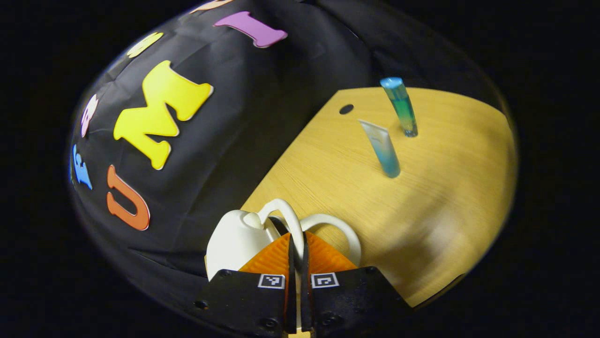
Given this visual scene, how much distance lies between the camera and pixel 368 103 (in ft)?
1.305

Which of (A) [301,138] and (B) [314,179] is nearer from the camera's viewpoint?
(B) [314,179]

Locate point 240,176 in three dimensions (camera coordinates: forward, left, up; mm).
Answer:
(506, 209, -20)

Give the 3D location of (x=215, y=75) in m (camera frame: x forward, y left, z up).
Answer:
(0.322, 0.260, 0.343)

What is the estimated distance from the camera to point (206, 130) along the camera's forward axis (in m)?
0.385

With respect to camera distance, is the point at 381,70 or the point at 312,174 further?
the point at 381,70

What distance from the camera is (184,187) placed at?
41.2 cm

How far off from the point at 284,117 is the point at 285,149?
13.8cm

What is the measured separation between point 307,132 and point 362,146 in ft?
0.823

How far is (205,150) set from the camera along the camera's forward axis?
0.407m

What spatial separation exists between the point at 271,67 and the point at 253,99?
154 millimetres

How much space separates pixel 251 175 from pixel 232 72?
16.48 inches

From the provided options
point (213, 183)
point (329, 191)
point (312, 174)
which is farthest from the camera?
point (213, 183)

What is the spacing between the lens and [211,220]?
0.506m

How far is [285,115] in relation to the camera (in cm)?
49.9

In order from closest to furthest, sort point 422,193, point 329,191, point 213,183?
point 422,193
point 329,191
point 213,183

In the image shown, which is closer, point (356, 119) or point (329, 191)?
point (329, 191)

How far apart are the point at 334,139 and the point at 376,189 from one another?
0.217m

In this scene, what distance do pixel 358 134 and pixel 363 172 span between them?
13.4 centimetres

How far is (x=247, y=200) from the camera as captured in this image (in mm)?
523

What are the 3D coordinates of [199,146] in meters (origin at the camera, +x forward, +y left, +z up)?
(0.393, 0.312, 0.091)

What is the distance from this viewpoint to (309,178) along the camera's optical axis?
1.257 ft

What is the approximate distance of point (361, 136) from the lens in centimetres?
34.6
